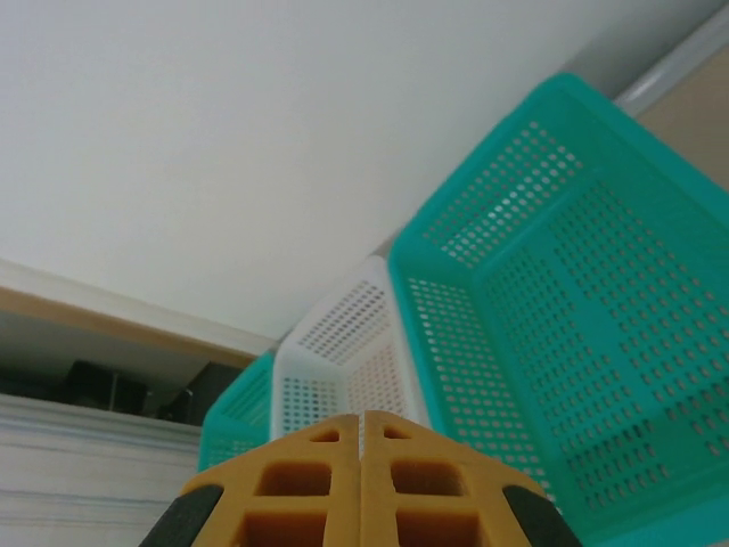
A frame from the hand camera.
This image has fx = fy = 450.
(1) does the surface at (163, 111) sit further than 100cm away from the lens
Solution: No.
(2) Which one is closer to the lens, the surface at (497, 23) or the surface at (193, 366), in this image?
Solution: The surface at (497, 23).
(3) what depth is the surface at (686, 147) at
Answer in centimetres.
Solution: About 40.1cm.
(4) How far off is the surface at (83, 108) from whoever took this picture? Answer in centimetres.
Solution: About 48.1cm.
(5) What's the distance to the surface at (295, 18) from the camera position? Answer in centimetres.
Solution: About 43.1cm.
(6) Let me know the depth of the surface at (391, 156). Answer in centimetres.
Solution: About 56.7cm.
